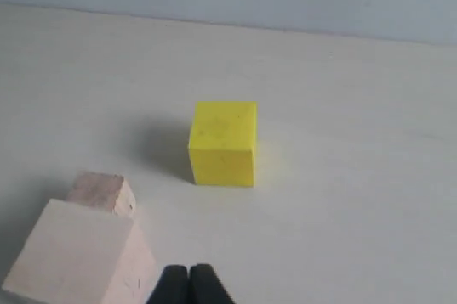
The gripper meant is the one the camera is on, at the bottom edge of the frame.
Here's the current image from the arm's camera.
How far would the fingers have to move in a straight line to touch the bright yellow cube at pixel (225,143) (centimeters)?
28

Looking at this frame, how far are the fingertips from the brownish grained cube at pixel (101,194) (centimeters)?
28

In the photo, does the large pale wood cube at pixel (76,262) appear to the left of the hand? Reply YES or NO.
YES

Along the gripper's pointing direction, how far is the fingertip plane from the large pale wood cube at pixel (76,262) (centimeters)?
18

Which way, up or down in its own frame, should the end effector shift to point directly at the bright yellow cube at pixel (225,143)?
down

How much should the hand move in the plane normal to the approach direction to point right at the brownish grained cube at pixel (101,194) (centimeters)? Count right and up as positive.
-7, -7

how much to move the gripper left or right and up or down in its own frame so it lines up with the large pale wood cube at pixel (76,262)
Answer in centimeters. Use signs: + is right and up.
-8, -10

